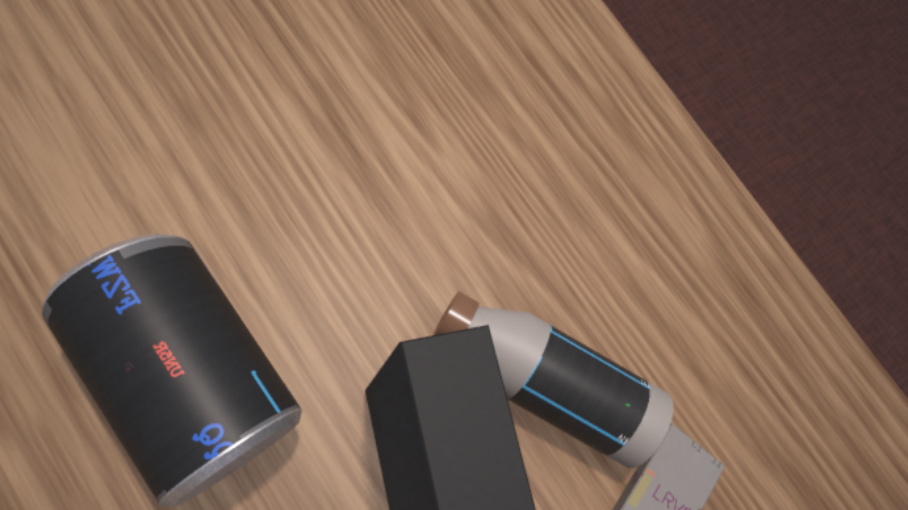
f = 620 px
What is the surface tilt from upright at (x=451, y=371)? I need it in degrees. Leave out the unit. 90
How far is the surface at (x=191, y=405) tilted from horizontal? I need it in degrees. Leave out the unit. 2
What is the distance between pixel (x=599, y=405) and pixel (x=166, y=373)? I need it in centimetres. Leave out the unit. 21.1
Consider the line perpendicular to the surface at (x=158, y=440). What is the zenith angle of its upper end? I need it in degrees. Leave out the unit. 32
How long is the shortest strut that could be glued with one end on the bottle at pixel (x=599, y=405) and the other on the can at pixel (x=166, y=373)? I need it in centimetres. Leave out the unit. 8.1
